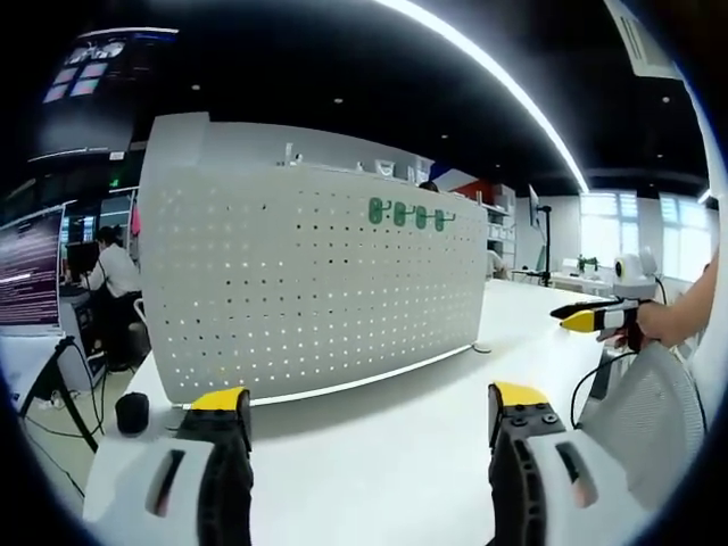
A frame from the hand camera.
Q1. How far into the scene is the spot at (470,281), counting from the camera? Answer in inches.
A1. Around 21.7in.

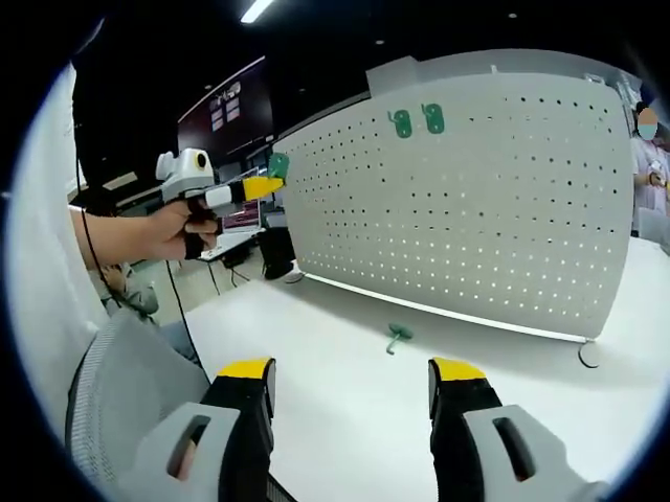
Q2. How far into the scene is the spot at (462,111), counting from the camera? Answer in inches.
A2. Around 8.4in.

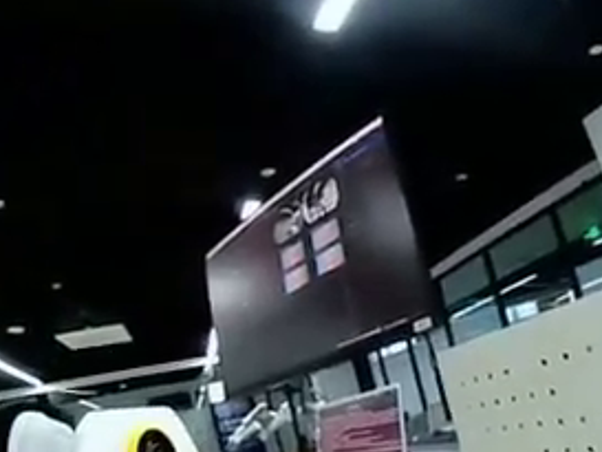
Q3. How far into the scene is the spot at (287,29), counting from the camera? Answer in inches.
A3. Around 85.9in.

